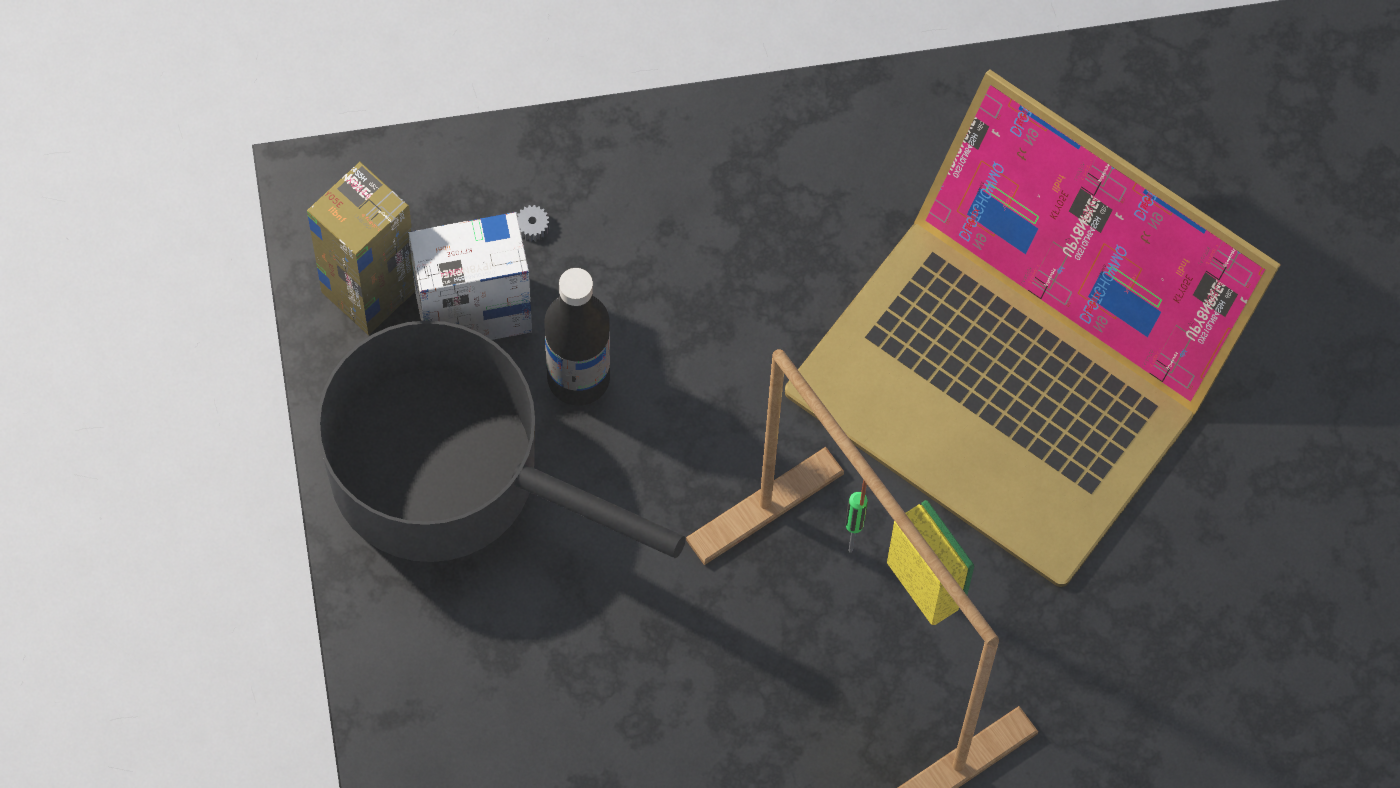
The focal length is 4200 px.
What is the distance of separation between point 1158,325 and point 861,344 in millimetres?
282

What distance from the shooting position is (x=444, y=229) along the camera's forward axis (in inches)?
152.56

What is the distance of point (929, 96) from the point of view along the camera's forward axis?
4.099 m

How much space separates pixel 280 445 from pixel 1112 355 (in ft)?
4.188

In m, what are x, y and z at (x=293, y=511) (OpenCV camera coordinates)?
(-0.473, 0.137, 4.878)

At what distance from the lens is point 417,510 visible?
3.934m

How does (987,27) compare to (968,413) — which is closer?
(968,413)

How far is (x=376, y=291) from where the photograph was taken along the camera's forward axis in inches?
154.68

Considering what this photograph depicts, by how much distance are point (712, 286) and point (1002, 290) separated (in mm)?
278

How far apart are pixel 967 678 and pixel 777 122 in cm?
59.0

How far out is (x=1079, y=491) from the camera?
3.943 metres

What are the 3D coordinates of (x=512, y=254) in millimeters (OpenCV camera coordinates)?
(-173, -129, 3867)

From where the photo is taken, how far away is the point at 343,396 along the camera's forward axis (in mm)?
3925

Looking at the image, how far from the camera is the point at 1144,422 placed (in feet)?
13.016

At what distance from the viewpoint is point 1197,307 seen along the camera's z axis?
12.817 feet

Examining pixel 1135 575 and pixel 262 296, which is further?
pixel 262 296
